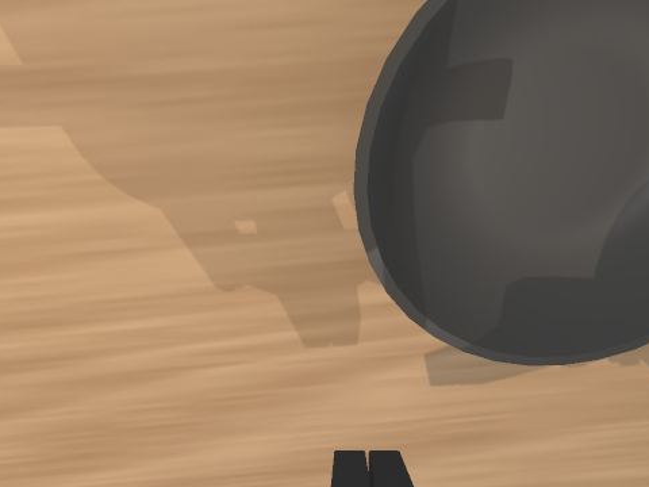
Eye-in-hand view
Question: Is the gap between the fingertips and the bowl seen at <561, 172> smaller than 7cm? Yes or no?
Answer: no

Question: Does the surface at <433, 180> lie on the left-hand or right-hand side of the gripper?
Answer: right

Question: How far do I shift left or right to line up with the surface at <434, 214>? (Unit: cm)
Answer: right 1.9cm

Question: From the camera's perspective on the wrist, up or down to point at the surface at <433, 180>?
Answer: up

